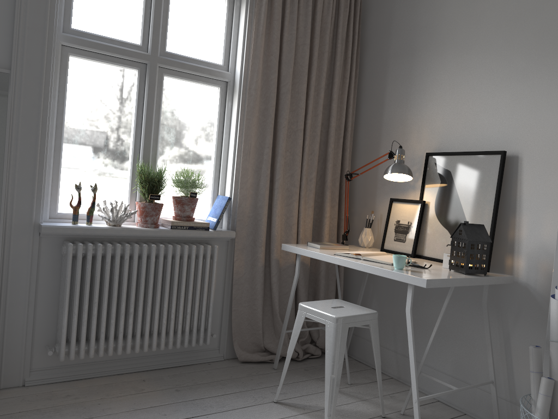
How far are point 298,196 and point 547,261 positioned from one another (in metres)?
1.47

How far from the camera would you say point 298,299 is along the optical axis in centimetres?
316

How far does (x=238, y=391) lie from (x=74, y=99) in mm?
1802

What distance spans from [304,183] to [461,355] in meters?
1.37

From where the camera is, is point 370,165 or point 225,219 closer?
point 225,219

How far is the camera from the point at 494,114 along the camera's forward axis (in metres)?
2.54

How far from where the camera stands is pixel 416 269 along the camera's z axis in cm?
228

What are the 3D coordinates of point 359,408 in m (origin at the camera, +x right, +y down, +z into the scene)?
(0.42, 1.04, 2.51)

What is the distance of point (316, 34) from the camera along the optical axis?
10.3 feet

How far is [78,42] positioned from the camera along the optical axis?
2.54m

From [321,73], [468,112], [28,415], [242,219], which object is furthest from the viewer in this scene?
[321,73]

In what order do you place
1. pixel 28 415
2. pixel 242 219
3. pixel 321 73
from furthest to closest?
1. pixel 321 73
2. pixel 242 219
3. pixel 28 415

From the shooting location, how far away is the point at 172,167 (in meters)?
2.93

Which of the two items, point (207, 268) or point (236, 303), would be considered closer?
point (207, 268)

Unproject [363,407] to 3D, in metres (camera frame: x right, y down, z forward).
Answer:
(0.45, 1.05, 2.54)

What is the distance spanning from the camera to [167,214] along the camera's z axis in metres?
2.93

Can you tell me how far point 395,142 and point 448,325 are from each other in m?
1.17

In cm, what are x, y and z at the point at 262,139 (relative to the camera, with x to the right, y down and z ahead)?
(-10, -42, 300)

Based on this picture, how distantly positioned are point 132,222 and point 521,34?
7.57 feet

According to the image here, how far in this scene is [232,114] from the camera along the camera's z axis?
3053 mm

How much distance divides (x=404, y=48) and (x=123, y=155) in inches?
73.5

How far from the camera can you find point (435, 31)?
9.48ft

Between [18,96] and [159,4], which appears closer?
[18,96]
